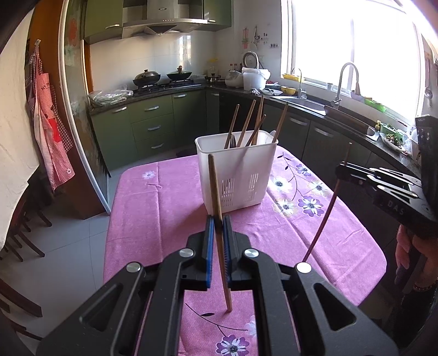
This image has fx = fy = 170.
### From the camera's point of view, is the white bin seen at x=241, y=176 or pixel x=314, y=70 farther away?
pixel x=314, y=70

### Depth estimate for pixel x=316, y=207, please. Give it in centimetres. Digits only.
36.3

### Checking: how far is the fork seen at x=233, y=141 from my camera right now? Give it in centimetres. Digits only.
31.2

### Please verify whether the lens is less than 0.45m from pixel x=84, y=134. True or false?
False

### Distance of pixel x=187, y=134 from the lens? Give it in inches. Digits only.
75.5

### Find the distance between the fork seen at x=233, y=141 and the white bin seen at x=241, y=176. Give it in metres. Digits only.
0.067

